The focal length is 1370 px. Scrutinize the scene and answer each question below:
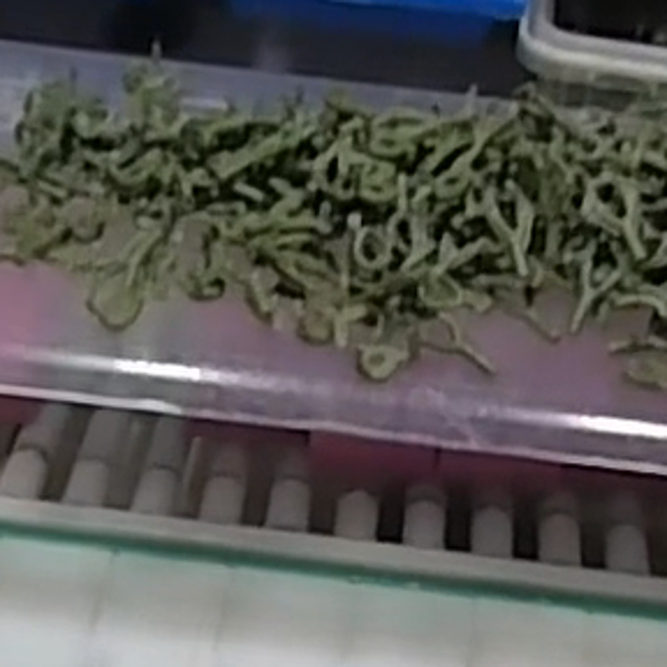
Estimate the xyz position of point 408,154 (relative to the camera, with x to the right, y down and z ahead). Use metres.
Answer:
(0.022, -0.053, 0.404)

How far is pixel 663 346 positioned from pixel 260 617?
14.5 centimetres

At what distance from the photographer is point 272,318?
0.381 m

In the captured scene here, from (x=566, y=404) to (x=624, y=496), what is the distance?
127 millimetres

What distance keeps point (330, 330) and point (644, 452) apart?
9.1 centimetres

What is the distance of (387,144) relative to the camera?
40.4 centimetres

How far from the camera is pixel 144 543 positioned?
0.439 metres

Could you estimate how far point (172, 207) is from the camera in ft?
1.324

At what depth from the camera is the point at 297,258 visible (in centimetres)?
39.0

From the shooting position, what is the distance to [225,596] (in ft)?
1.376

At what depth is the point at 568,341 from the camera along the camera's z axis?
0.382 metres

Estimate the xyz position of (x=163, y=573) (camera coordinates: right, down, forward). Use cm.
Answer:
(-5.3, 7.5, 42.6)

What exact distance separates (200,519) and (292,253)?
0.376ft

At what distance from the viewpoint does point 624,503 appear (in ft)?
1.578

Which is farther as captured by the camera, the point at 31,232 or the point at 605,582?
the point at 605,582

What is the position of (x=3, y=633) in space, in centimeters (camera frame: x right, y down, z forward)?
(-9.7, 8.8, 40.0)

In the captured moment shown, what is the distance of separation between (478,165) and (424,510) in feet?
0.441

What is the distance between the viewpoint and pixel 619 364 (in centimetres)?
37.7

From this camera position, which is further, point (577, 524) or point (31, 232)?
point (577, 524)

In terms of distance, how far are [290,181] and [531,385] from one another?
0.094 m
